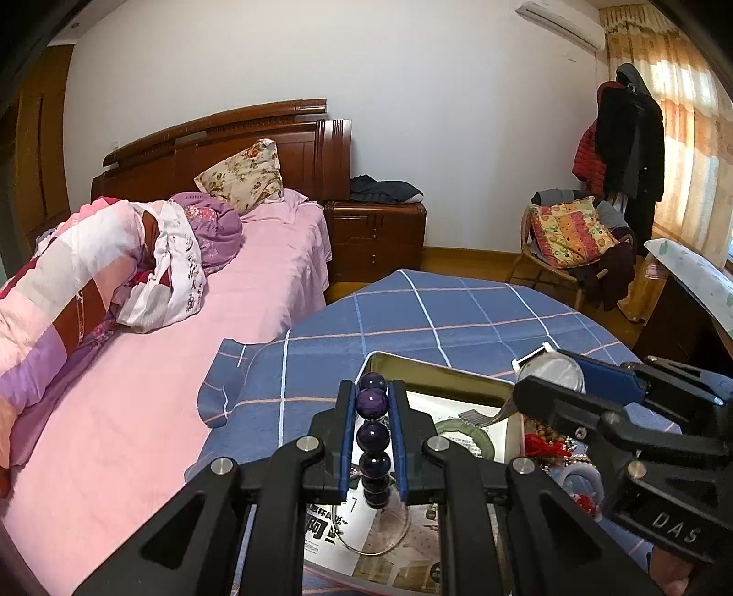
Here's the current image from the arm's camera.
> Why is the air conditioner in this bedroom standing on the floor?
It isn't on the floor; it's mounted high on the wall near the curtains.
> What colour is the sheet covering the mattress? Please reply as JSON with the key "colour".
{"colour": "pink"}
> How far from the camera would you say the blue checked cloth at pixel <458, 312> is? I need it in cm. A rough figure will do. Tell me briefly.
39 centimeters, roughly.
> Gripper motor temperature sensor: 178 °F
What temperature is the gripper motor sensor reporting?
178 °F
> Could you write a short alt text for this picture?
A robot gripper holds a string of dark beads above an open tin in a bedroom with an unmade bed.
